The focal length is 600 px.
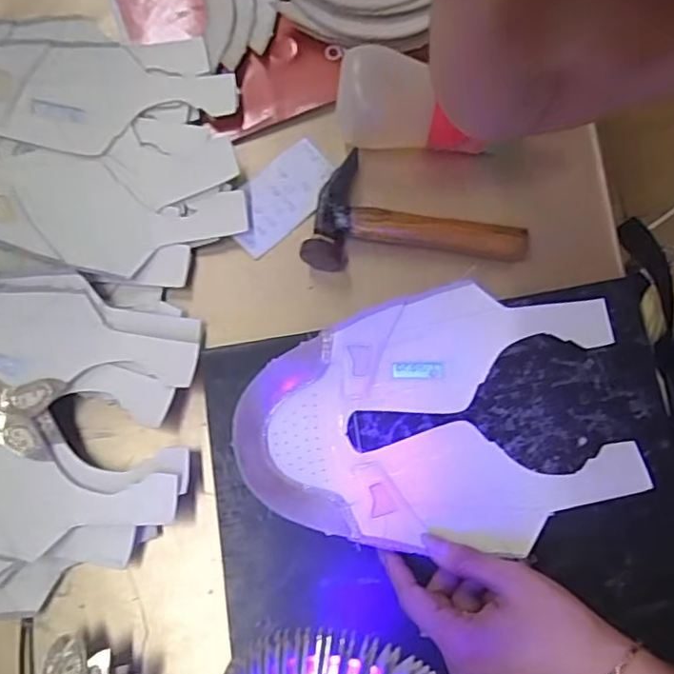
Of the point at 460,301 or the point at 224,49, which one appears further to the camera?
the point at 224,49

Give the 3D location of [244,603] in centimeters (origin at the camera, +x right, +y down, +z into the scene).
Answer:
(-5.9, 17.2, 37.7)

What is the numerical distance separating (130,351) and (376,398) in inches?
6.96

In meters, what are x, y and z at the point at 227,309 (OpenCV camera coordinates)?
(-0.081, -0.019, 0.457)

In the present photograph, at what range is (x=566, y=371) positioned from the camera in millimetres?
406

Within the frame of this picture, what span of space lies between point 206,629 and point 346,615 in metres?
0.10

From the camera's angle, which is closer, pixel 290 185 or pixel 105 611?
pixel 105 611

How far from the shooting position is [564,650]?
29.7 centimetres

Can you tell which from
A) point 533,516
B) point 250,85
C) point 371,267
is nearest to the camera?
point 533,516

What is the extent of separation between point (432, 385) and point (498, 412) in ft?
0.16

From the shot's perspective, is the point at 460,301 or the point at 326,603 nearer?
the point at 326,603

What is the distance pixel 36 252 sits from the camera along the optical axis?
17.05 inches

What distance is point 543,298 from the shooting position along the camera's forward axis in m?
0.42

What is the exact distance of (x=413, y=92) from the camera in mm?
454

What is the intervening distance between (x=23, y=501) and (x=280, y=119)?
336mm

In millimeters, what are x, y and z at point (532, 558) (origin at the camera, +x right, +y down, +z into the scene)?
(122, 138, 361)

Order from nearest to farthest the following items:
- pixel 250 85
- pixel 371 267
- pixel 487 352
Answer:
pixel 487 352, pixel 371 267, pixel 250 85

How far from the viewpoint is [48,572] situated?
0.41 meters

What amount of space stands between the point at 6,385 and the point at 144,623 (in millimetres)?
187

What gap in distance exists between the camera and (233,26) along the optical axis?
0.51 metres

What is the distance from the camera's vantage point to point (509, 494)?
0.38 meters

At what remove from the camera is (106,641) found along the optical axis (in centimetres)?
39.9

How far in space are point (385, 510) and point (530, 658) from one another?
11.9 centimetres
